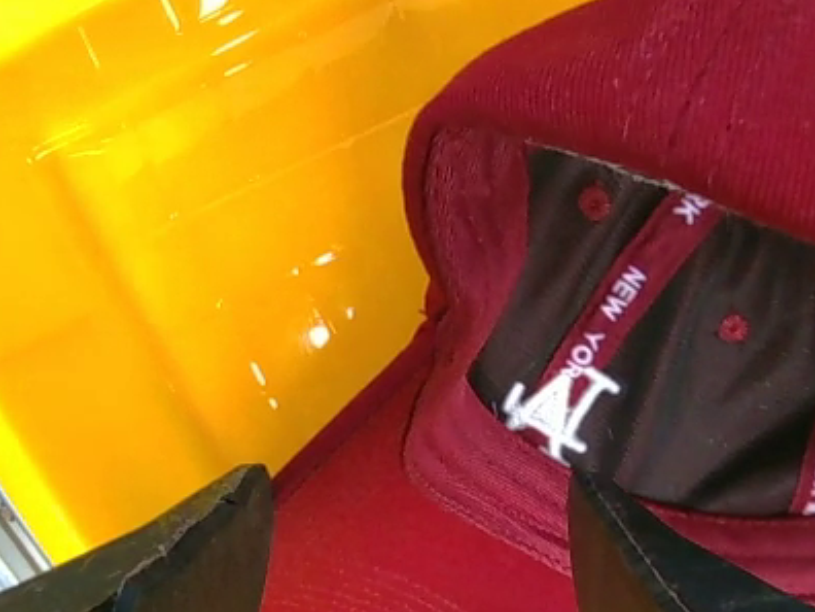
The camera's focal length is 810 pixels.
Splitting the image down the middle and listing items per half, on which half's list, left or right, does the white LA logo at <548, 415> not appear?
Left
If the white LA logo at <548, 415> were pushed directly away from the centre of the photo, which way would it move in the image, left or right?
Right
